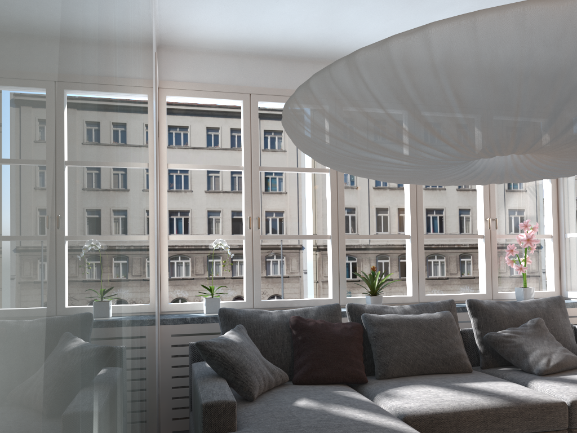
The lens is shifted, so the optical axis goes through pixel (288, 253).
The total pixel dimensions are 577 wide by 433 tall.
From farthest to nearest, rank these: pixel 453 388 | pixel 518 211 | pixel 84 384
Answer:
pixel 518 211 → pixel 453 388 → pixel 84 384

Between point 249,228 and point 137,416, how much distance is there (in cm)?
263

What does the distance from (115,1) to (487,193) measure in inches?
158

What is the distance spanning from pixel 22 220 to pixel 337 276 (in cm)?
372

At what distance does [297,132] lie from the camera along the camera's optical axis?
62.2 inches

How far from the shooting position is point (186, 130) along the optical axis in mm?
59629

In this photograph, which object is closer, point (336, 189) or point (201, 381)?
point (201, 381)

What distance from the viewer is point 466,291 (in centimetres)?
4994

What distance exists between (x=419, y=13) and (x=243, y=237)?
1.96 meters

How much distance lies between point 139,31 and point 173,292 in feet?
196

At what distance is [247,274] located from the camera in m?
3.78

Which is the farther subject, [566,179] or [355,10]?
[566,179]

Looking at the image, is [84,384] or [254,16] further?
[254,16]

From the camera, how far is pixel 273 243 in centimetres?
5840

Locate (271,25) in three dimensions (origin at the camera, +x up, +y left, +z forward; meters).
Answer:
(1.56, 0.11, 3.40)

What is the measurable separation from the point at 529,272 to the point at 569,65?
172ft

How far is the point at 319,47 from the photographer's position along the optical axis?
3753mm

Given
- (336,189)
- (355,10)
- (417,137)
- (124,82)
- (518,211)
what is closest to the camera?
(124,82)

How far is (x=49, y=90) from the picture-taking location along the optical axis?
1.13 feet

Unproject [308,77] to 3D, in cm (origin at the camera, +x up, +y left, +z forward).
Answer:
(140, -16, 395)

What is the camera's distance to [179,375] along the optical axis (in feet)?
11.0

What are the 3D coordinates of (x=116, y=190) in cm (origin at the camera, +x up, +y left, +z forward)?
(10, 27, 77)

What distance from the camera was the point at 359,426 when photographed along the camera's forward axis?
2151 millimetres
